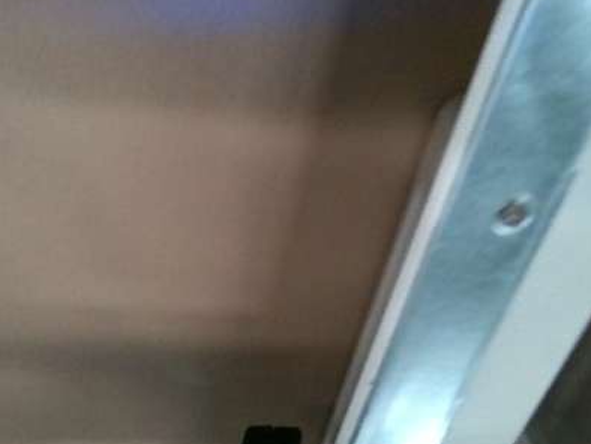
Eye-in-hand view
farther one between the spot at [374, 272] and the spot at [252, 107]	spot at [374, 272]
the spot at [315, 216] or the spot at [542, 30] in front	spot at [542, 30]
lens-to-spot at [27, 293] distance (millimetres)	131
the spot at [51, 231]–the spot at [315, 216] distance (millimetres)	57
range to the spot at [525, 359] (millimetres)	114
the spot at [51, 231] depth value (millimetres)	125
